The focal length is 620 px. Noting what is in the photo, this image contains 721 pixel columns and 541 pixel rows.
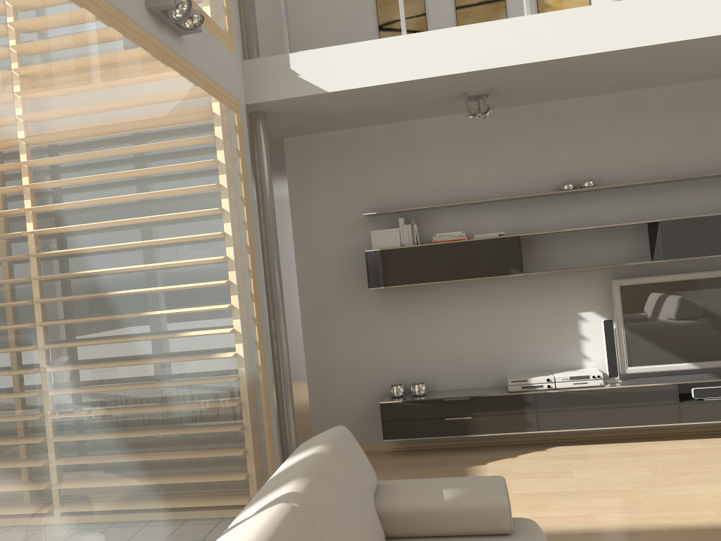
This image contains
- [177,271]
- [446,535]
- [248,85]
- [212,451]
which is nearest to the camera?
[446,535]

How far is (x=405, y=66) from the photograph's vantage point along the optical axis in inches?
160

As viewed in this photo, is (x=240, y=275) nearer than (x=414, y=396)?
Yes

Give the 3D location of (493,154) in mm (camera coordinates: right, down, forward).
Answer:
(1076, -939, 5060)

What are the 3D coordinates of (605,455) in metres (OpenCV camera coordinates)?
(1.77, 1.34, 4.51)

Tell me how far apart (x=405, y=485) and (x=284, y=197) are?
687 centimetres

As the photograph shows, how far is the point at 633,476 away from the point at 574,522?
0.84 metres

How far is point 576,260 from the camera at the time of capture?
4.97 metres

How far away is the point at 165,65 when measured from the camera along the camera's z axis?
10.1 feet

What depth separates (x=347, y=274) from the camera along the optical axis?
526cm

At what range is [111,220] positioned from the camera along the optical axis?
8.04 ft

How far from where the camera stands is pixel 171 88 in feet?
10.2

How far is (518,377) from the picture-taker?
4.87m

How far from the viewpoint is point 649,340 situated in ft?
15.7

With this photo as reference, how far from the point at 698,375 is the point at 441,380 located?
6.37ft

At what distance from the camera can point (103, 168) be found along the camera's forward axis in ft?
7.97

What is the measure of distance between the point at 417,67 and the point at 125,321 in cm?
255

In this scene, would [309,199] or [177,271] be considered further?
[309,199]

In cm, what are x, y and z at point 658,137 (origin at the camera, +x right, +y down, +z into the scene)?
(232, -103, 486)

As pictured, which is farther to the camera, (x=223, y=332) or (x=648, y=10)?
(x=648, y=10)

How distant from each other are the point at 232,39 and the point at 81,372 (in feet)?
8.89

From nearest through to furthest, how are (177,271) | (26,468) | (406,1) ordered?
1. (26,468)
2. (177,271)
3. (406,1)

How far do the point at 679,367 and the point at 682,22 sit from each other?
2487 mm
